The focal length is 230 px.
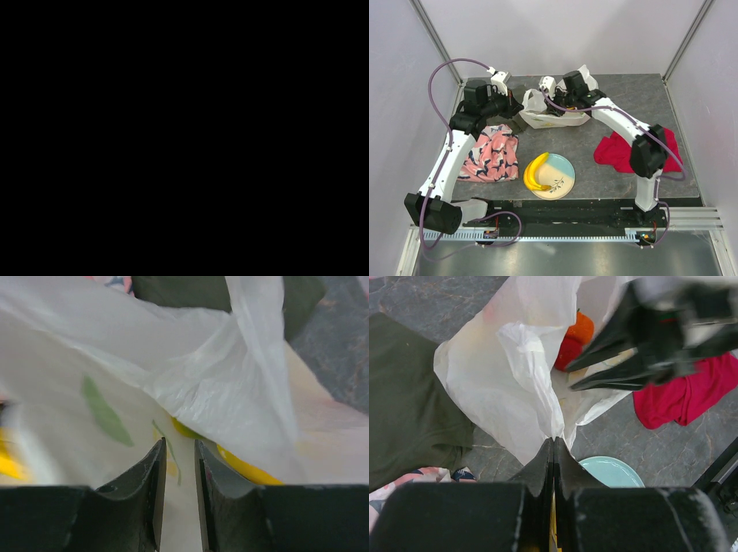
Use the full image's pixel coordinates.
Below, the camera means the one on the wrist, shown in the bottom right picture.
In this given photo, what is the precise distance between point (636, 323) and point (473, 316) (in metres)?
0.387

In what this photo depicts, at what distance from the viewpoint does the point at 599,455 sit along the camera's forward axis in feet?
1.515

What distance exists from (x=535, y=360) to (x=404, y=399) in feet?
1.017

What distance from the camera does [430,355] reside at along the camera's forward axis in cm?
39.4

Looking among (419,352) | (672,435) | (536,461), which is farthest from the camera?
(672,435)

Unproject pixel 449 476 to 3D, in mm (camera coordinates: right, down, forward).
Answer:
(-161, 94, 336)

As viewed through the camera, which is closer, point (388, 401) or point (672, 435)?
point (388, 401)

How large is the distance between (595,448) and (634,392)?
16.9 centimetres

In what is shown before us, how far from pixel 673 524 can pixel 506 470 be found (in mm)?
398

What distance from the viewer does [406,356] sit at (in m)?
0.371

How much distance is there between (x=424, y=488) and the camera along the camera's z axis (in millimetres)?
33

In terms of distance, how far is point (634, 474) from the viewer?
1.511 feet

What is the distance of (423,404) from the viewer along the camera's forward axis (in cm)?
36.0

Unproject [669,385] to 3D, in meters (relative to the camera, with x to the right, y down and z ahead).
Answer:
(0.261, -0.068, 0.522)

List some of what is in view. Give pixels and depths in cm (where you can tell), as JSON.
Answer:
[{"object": "orange fruit", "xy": [580, 329]}, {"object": "plastic bag", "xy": [513, 385]}, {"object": "dark green cloth", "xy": [410, 402], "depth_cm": 35.5}, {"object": "red fruit", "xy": [567, 353], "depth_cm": 40.4}]

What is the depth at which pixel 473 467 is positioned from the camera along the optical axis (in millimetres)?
389

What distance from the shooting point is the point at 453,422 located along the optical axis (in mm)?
365

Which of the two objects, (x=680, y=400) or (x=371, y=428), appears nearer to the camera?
(x=371, y=428)
